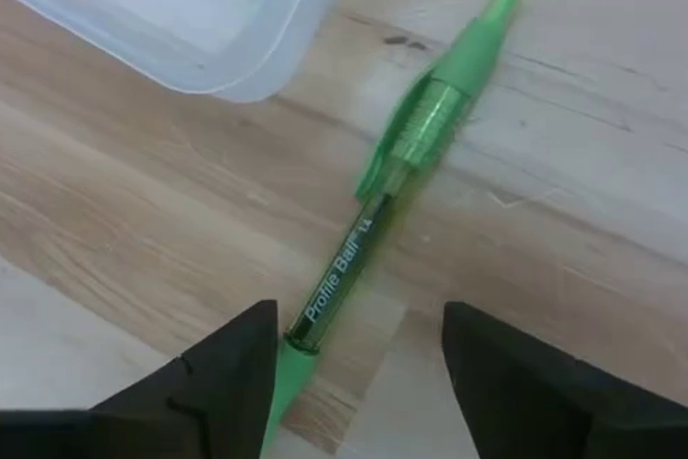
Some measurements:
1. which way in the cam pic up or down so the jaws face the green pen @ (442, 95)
Up
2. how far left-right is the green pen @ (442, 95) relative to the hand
16mm right
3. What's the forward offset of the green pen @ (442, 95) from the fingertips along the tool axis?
9mm
